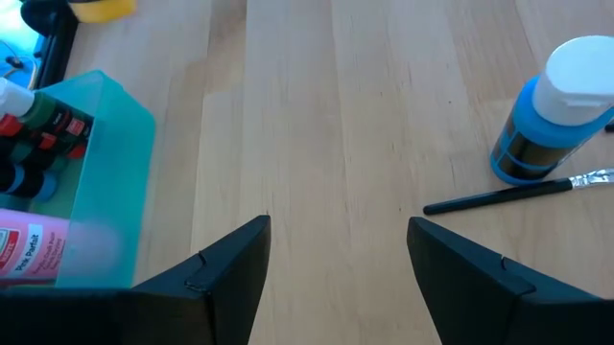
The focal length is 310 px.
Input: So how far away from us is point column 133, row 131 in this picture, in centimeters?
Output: 30.0 centimeters
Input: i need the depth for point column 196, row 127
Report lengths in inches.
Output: 12.1 inches
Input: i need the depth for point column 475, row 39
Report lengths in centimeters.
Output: 23.4 centimeters
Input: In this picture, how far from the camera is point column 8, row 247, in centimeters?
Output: 21.1 centimeters
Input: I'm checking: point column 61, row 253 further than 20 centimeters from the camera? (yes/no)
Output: Yes
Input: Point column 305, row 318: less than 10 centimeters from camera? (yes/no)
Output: No
